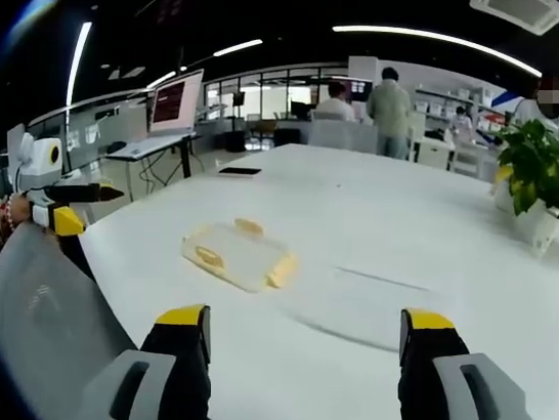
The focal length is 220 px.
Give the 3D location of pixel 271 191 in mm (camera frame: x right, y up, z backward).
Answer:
(-21, 51, -589)

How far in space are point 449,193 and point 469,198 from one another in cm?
8.7

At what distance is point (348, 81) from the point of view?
9.026 ft

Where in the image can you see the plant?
[540,182]

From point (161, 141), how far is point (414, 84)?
5.589 m

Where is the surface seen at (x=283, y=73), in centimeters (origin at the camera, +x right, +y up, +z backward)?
(1.1, 363.8, -495.9)

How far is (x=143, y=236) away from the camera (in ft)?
1.279

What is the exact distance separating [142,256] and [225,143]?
4.905 meters

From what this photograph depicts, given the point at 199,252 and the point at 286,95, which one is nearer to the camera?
the point at 199,252

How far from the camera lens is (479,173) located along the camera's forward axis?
5.830ft

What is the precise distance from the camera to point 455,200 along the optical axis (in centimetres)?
53.3

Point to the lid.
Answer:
(360, 295)

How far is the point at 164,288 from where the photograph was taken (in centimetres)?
26.7

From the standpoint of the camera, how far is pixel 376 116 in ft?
7.089

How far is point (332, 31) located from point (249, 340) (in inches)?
211.11

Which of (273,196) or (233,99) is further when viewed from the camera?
(233,99)

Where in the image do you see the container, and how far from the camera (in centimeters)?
(237, 255), 33.4 centimeters

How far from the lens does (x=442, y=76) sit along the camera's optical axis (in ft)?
11.023

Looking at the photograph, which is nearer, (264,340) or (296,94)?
(264,340)

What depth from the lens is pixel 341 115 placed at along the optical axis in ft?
7.372
